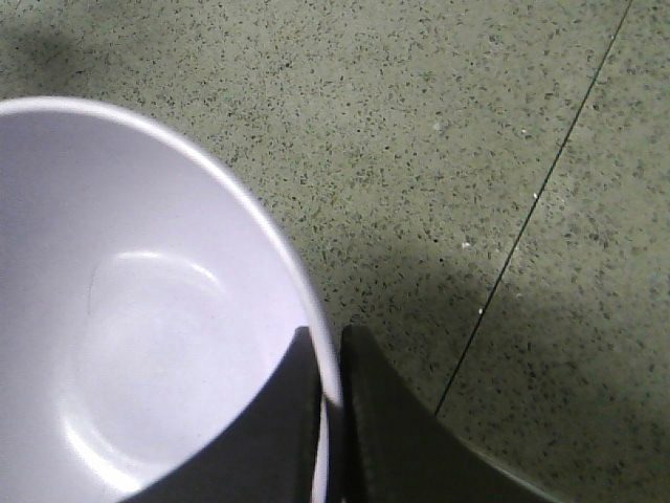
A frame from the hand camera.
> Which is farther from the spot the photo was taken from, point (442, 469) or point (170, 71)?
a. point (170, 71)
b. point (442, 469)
a. point (170, 71)
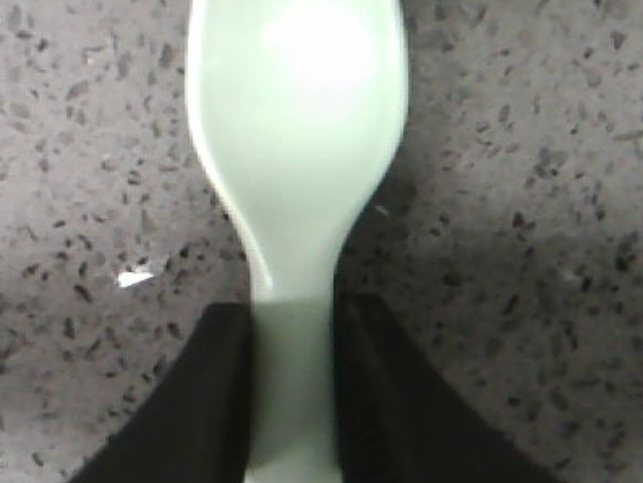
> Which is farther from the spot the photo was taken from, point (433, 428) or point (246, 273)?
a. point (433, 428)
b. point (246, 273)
b. point (246, 273)
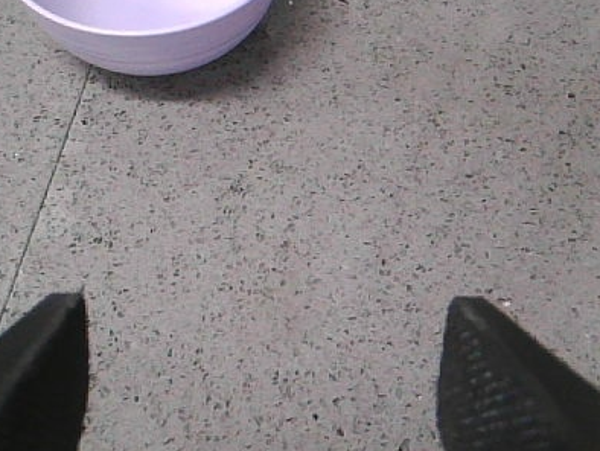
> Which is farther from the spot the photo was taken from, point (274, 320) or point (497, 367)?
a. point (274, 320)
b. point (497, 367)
a. point (274, 320)
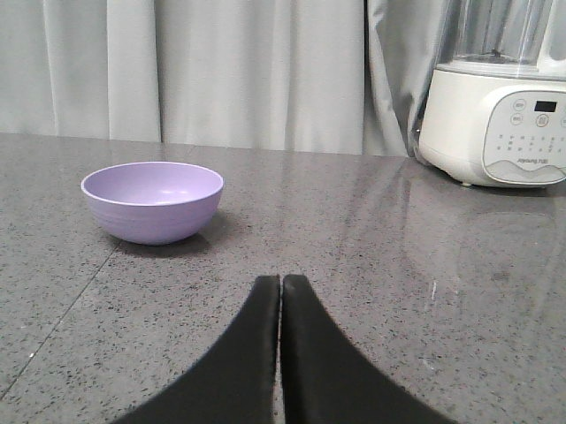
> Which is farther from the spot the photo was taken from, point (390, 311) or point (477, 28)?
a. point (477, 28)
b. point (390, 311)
a. point (477, 28)
